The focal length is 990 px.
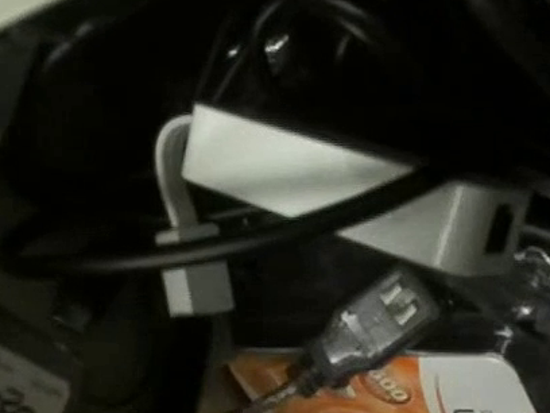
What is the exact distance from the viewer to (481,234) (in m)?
0.168

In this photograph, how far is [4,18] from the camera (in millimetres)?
162

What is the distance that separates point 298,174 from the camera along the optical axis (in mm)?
176

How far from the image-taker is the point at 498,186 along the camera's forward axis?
0.550ft

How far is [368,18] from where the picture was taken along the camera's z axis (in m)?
0.182

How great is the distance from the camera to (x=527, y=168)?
17.1 cm

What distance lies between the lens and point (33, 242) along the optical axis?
0.696 ft

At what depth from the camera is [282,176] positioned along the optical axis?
0.584 feet

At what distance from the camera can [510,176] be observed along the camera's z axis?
0.555 ft
